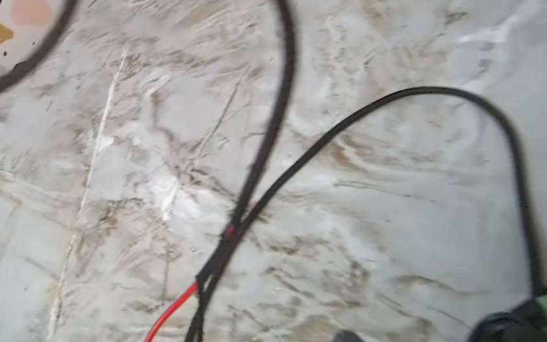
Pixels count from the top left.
[request] what's the real distance the spot at (233,238) to the spot at (486,13)
(in centimeters)
[reply] 21.5 cm
[request] Give me the range from the camera to the spot at (233,238). (in centimeters)
[reply] 29.4 cm
[request] What depth does the camera see the spot at (486,13) at (centimeters)?
[reply] 31.9 cm
[request] Hey, which is nearer the camera, the spot at (486,239) or the spot at (209,60)?
[reply] The spot at (486,239)
[request] I want to know how far the spot at (209,60) is from the spot at (486,239). (in centimeters)
[reply] 24.7 cm
[request] So how far away from us is the spot at (278,90) in this picture (centimeters)?
[reply] 34.7 cm
[request] does the spot at (394,50) sit further than 19 cm away from the lens
True or false?
[reply] True
